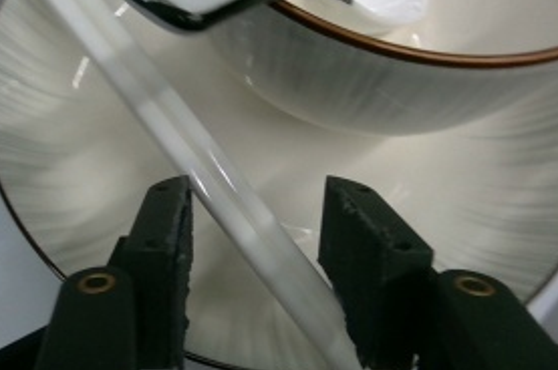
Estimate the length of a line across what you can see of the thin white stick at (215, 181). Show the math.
Physical size: about 1.1 cm
Endpoints: (198, 195), (235, 166)
Size in pixels = sqrt((235 - 198)^2 + (195 - 166)^2) = 47 px
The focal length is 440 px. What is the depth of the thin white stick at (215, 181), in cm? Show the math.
Distance from the camera = focal length * physical size / size in pixels = 440 * 1.1 / 47 = 10.3 cm
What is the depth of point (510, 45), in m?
0.120
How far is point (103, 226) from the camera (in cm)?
12.8
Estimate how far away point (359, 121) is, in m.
0.103
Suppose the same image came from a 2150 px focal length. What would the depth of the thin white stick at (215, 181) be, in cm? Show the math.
Distance from the camera = focal length * physical size / size in pixels = 2150 * 1.1 / 47 = 50.3 cm
